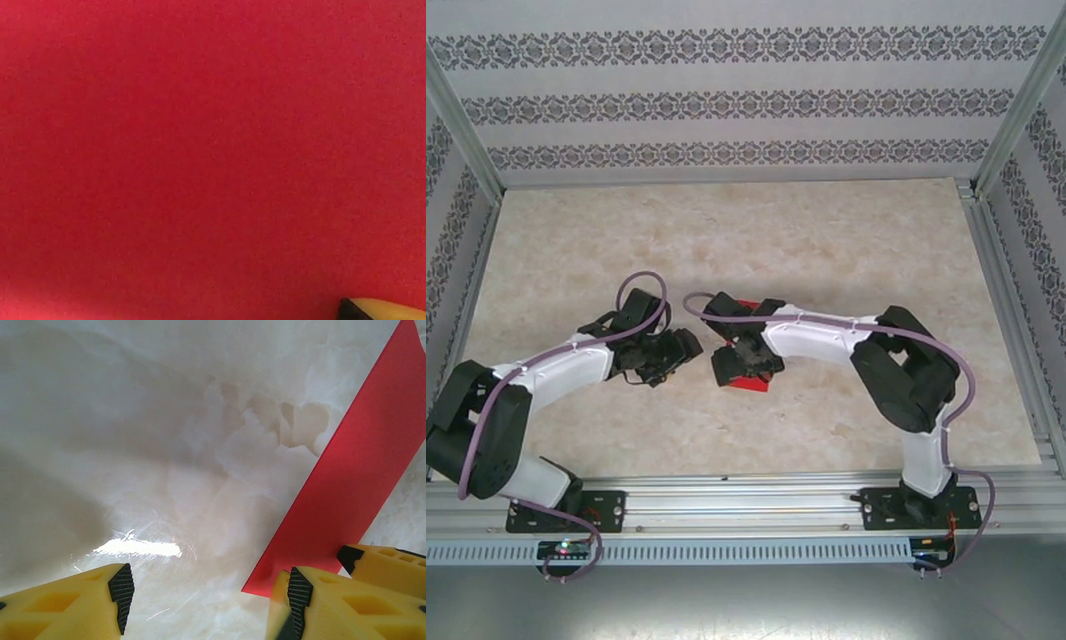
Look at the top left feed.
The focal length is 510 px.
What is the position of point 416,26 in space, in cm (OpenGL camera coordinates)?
(3.2, 2.1, -8.3)

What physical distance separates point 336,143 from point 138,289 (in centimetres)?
4.4

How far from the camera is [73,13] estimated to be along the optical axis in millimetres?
78

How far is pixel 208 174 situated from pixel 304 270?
2.6 centimetres

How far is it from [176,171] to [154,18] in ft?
0.085

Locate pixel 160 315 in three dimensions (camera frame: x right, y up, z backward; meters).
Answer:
(-0.010, -0.029, -0.096)

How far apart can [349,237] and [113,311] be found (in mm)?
45

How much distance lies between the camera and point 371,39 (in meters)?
0.083

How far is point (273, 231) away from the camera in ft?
0.303

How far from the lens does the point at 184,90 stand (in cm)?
8.3

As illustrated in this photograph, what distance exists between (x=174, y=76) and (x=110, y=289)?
0.041m

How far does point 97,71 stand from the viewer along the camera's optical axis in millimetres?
81

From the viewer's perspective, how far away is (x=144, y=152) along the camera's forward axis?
8.6 centimetres

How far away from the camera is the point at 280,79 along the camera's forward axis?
3.31 inches

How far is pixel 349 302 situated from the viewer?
0.307 ft

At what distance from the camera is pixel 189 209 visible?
9.0 centimetres

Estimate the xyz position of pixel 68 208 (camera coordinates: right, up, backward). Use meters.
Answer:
(-0.026, -0.009, -0.088)

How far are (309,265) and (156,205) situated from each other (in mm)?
30
